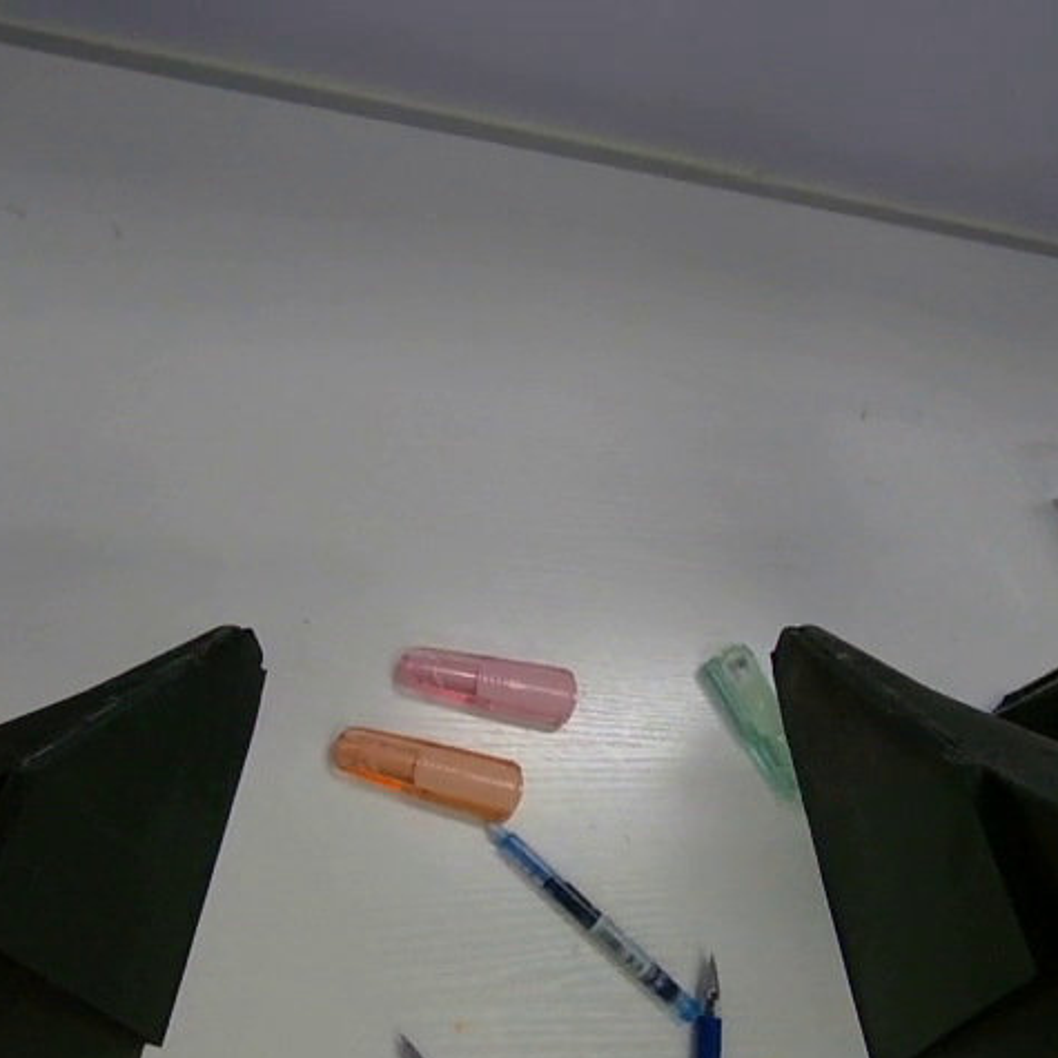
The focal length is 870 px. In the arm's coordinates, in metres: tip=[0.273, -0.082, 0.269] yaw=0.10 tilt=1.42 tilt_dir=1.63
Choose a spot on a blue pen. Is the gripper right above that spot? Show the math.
Blue pen: at (604, 934)
Going straight down, the gripper lands at: (381, 879)
Offset right in the picture ≈ 0.095 m
Offset up in the picture ≈ -0.020 m
Picture right, in the arm's axes = (cos(yaw), sin(yaw)) = (cos(0.10), sin(0.10)) = (0.995, 0.100)
Picture up, in the arm's axes = (-sin(yaw), cos(yaw)) = (-0.100, 0.995)
Move = offset right × picture right + offset up × picture up = 0.095 × (0.995, 0.100) + (-0.020) × (-0.100, 0.995) = (0.097, -0.010) m
Target = tip + move = (0.273, -0.082) + (0.097, -0.010) = (0.370, -0.092) m
Distance to move = √(0.097² + (-0.010)²) = 0.098 m
Lined up (within 0.02 m)? 0.098 ≥ 0.02, so no
